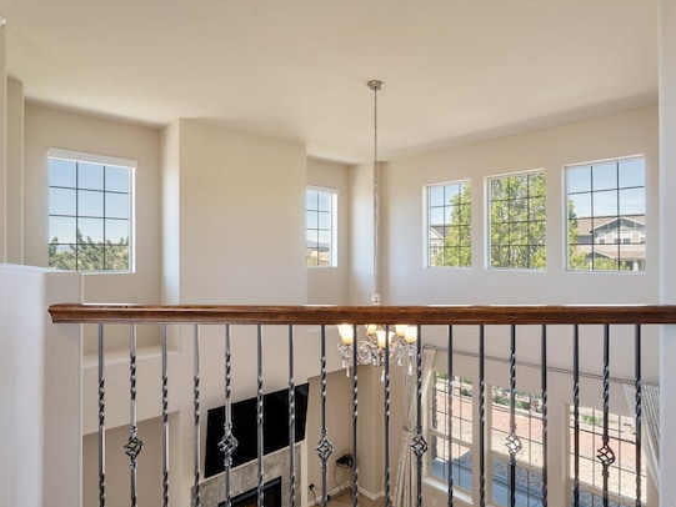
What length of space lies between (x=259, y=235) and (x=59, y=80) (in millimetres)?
2558

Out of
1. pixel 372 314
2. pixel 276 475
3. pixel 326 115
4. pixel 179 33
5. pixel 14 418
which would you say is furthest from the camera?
pixel 276 475

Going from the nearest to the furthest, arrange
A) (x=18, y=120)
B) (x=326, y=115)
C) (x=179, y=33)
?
1. (x=179, y=33)
2. (x=18, y=120)
3. (x=326, y=115)

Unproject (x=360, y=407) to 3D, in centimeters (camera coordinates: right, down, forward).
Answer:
(40, 271, 748)

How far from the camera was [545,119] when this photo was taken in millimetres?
4689

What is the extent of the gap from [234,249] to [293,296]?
1.07 metres

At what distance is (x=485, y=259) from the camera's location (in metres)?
5.72

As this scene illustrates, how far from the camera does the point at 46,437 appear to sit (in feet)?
5.28

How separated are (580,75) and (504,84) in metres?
0.61

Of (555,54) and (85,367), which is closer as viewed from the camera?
(555,54)

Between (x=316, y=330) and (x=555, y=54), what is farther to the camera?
(x=316, y=330)

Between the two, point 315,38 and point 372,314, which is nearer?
point 372,314

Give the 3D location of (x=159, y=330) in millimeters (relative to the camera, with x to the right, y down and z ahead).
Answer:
(-2167, 935, 5301)

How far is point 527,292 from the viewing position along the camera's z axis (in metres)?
5.26

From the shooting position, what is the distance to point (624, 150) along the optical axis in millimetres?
4410

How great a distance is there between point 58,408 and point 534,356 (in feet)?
16.2

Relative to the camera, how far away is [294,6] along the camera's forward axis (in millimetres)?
2598

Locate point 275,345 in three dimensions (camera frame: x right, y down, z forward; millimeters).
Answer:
(-782, 1159, 5429)

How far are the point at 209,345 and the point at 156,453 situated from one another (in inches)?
56.9

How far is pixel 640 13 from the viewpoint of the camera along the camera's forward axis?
102 inches

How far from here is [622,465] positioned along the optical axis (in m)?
4.64

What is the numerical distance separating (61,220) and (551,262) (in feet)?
18.2

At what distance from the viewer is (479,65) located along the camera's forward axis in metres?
3.33
